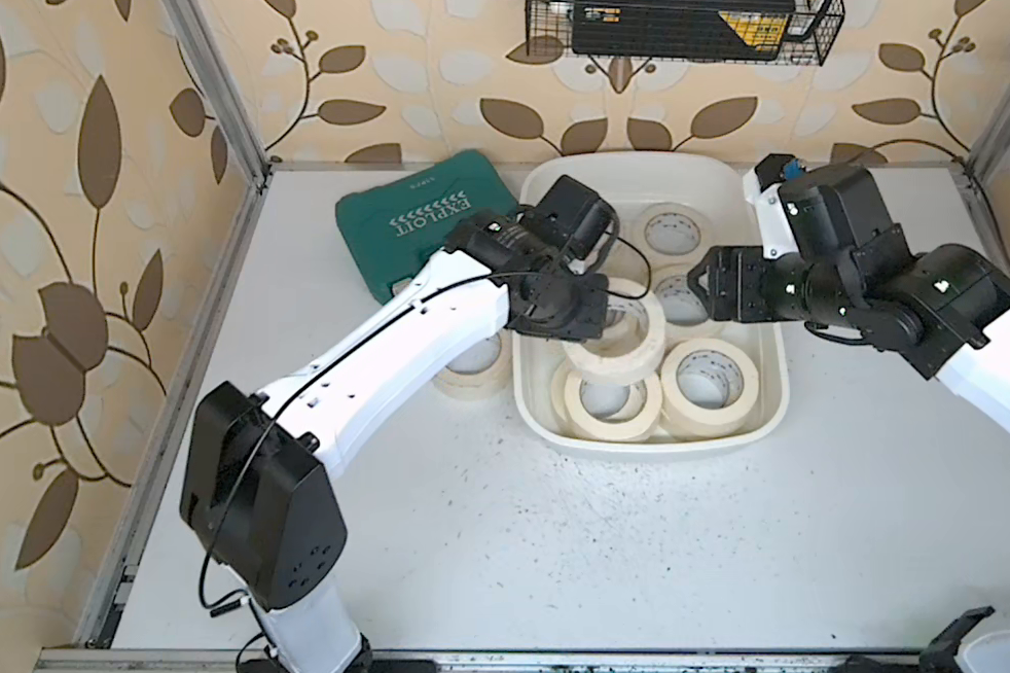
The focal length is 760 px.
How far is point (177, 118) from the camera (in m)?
1.048
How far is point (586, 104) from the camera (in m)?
1.174
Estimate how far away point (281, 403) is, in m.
0.469
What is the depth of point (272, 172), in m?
1.256
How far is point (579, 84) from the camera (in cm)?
114.3
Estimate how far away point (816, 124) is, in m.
1.207
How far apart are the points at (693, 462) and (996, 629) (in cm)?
35.6
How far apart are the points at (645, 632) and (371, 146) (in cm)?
83.0
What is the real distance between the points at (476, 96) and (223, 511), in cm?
79.3
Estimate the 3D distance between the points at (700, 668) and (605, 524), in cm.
17.5
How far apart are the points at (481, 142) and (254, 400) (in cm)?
80.9
